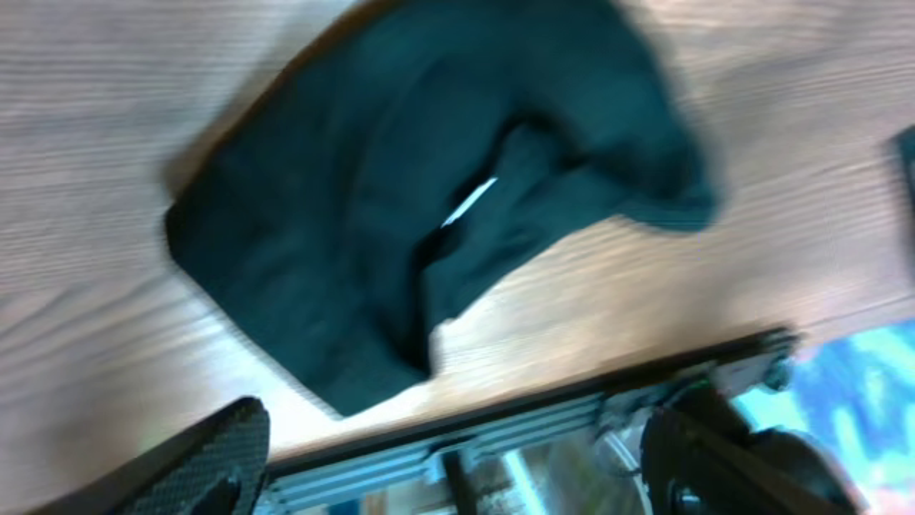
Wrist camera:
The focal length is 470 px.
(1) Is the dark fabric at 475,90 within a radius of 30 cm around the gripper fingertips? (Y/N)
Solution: Y.
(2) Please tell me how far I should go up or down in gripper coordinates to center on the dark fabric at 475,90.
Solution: 4.5 cm up.
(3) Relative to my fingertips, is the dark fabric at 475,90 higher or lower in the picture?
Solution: Higher.
